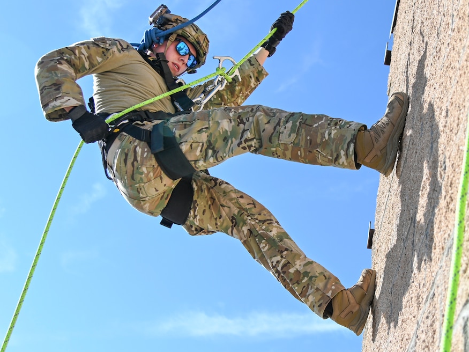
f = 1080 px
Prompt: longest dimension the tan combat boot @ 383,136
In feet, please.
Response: It's 1 foot long.

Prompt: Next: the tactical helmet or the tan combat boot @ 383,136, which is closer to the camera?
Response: The nearer one is the tan combat boot.

